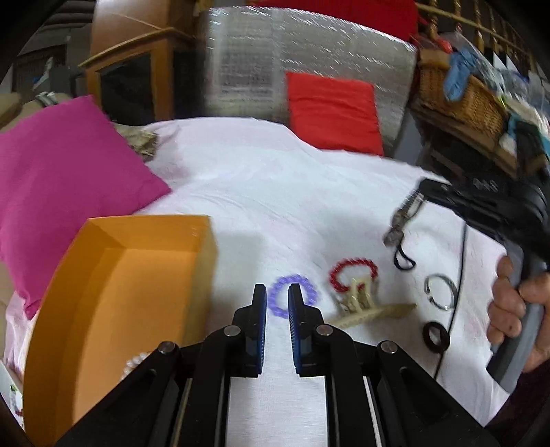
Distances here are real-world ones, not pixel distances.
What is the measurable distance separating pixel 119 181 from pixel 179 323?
278mm

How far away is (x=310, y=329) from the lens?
7.7 centimetres

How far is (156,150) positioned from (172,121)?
162mm

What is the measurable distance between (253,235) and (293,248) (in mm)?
59

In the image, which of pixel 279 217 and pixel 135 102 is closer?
pixel 279 217

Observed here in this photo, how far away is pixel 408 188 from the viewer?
0.462 metres

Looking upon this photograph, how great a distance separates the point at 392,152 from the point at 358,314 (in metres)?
1.117

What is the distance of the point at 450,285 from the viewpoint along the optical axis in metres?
0.237

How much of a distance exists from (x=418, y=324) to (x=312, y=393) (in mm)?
154

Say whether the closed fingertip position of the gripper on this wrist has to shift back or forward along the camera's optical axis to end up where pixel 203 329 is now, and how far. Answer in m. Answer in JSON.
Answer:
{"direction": "forward", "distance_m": 0.056}

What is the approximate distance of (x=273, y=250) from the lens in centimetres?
27.9

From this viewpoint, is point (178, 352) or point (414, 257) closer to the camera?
point (178, 352)

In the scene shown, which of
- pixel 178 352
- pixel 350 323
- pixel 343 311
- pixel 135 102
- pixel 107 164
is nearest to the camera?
pixel 178 352

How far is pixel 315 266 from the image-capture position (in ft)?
0.870

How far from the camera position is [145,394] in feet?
0.135

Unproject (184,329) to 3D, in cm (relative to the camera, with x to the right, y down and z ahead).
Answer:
(-6.8, 7.1, 13.8)

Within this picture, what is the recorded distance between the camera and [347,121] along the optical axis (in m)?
0.708

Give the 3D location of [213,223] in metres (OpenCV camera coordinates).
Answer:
(-0.093, -0.019, 0.312)

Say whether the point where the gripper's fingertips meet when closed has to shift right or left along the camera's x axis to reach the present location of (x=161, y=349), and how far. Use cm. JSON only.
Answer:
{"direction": "left", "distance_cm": 3.9}

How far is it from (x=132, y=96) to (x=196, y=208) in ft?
2.245

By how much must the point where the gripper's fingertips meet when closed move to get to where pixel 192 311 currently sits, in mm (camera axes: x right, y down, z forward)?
(-69, 28, 29)

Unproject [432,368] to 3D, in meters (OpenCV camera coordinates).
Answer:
(0.180, 0.150, 0.153)

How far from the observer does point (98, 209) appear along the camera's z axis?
0.826 feet

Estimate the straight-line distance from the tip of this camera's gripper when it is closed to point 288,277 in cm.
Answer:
11.7

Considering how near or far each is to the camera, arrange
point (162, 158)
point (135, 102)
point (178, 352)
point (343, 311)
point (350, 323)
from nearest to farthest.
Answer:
point (178, 352), point (350, 323), point (343, 311), point (162, 158), point (135, 102)

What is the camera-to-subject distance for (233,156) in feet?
1.575
